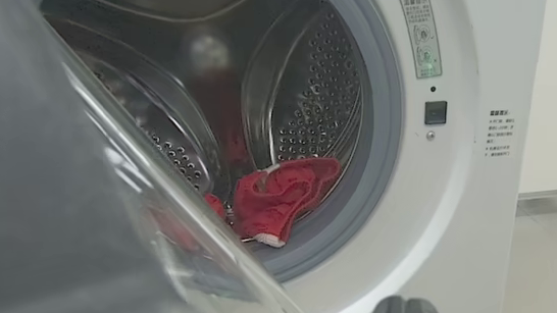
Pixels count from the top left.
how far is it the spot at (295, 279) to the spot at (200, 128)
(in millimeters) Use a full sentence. The actual distance between the spot at (295, 279) and the spot at (200, 128) is close to 169 millimeters.
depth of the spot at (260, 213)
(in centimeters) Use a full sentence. The spot at (260, 213) is at a depth of 52.0 centimeters.
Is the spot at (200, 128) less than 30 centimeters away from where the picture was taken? No.
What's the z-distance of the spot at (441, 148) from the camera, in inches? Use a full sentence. Measured from the camera, the spot at (441, 148) is 17.6 inches away.
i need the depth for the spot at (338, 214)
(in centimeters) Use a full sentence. The distance from the camera to the spot at (338, 214) is 47.6 centimeters.
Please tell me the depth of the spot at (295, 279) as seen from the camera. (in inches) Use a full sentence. The camera sees the spot at (295, 279) at a depth of 19.0 inches.
